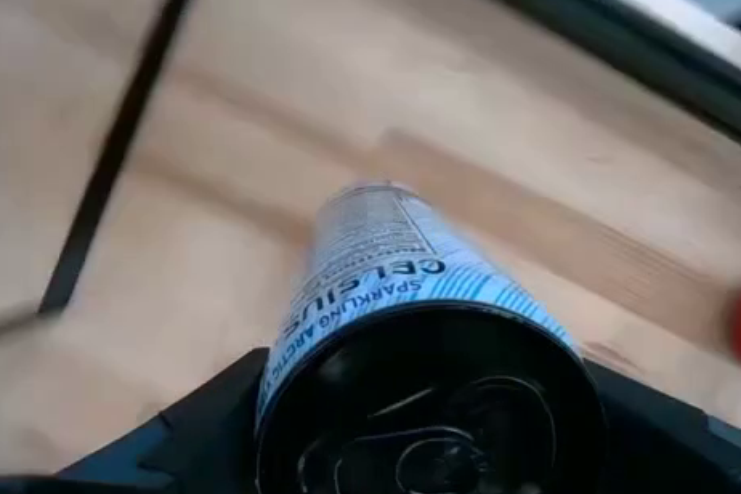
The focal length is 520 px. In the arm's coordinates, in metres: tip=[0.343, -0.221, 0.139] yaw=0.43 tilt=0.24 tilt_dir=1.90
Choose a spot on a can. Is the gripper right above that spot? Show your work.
Can: pixel (433, 430)
Where the gripper would land: (427, 368)
Offset right in the image ≈ -0.002 m
Offset up in the image ≈ 0.000 m
Image right, in the arm's axes = (cos(yaw), sin(yaw)) = (cos(0.43), sin(0.43)) = (0.909, 0.417)
Image up, in the arm's axes = (-sin(yaw), cos(yaw)) = (-0.417, 0.909)
Move = offset right * image right + offset up * image up = -0.002 * (0.909, 0.417) + 0.000 * (-0.417, 0.909) = (-0.002, -0.001) m
Goal = tip + move = (0.343, -0.221) + (-0.002, -0.001) = (0.341, -0.222) m
Distance to move = sqrt((-0.002)^2 + (-0.001)^2) = 0.002 m
Lined up (within 0.02 m)? 0.002 < 0.02, so yes
